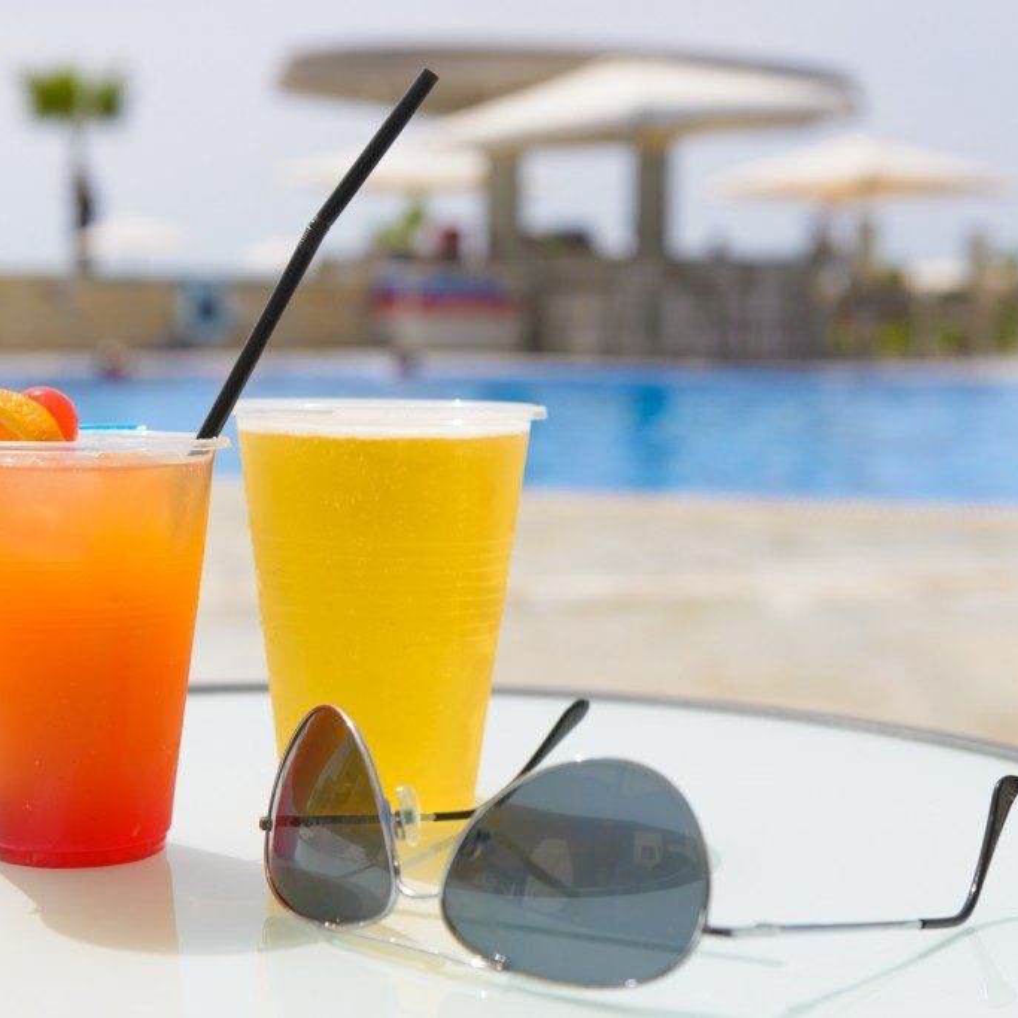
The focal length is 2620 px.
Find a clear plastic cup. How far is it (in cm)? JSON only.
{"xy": [73, 632], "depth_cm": 68.1}
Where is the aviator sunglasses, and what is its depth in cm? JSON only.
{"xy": [523, 860], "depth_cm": 60.5}
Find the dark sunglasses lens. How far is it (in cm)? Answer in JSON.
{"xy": [582, 877], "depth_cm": 60.0}
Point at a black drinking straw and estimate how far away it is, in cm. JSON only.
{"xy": [310, 248], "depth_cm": 66.9}
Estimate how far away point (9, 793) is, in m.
0.690
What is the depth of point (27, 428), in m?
0.689
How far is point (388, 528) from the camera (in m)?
0.705
